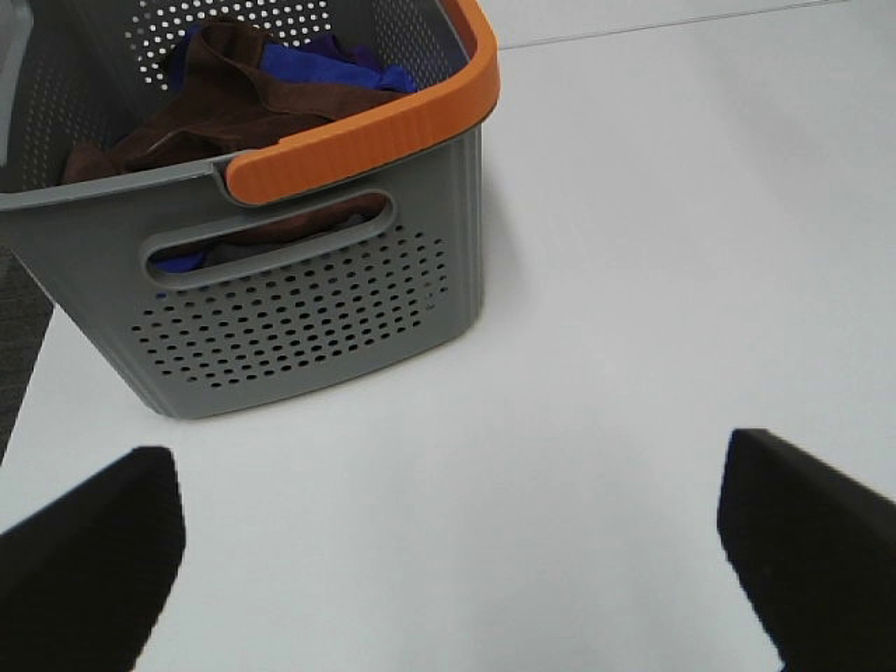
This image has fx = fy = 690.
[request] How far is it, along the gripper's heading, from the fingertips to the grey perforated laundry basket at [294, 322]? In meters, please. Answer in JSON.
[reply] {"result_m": 0.25}
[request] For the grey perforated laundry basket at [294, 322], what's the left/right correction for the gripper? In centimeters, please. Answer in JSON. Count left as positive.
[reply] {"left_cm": 8}
